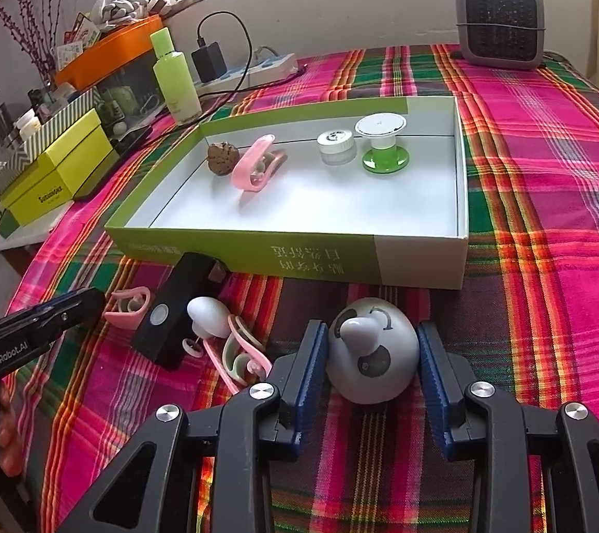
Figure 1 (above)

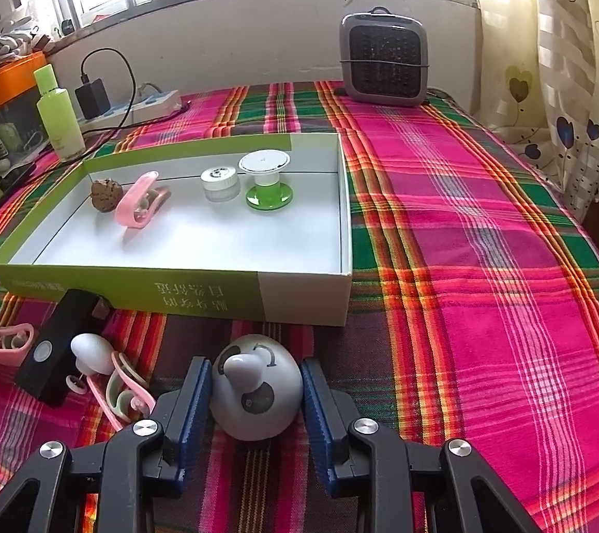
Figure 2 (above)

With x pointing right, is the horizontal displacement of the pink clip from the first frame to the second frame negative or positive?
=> Negative.
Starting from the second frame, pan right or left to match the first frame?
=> Left.
